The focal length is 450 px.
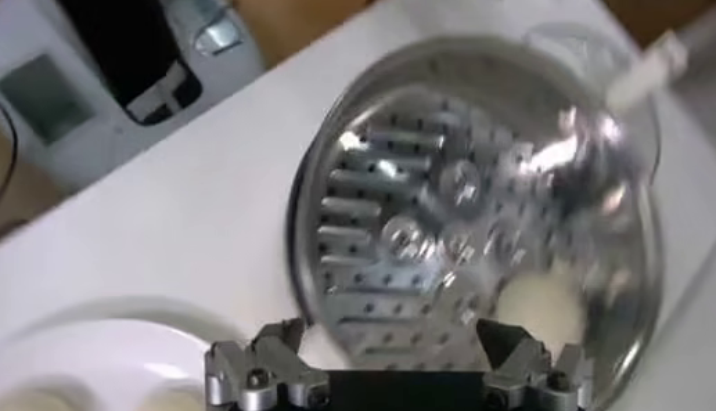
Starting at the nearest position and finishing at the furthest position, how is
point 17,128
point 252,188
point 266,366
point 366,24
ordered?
point 266,366, point 252,188, point 366,24, point 17,128

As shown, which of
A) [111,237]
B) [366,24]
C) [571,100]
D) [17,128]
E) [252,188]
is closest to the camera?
[571,100]

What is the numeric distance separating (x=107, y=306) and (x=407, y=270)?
288 mm

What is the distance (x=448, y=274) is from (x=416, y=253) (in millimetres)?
33

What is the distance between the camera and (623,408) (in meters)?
0.541

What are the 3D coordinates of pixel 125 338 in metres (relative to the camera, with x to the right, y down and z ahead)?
(-0.209, 0.120, 0.408)

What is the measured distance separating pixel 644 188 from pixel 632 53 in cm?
46.5

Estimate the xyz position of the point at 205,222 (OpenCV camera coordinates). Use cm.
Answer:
(-15.9, 1.8, 47.7)

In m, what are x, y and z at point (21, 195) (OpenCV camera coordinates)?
(-0.791, -0.022, 1.082)

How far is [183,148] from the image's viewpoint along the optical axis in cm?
49.3

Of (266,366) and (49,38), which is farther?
(49,38)

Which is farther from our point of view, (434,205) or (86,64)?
(86,64)

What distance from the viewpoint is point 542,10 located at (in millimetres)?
698

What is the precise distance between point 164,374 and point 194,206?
0.166 metres

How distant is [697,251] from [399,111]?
554 mm

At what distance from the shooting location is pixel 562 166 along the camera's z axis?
431 millimetres

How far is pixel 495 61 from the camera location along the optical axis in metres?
0.378

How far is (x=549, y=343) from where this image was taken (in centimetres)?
34.6

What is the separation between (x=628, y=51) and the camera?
72.2 centimetres

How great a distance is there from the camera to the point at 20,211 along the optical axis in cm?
107.2

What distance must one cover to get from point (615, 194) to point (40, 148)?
1.022 m

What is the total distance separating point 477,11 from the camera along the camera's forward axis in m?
0.662

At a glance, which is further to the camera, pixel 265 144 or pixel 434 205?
pixel 265 144
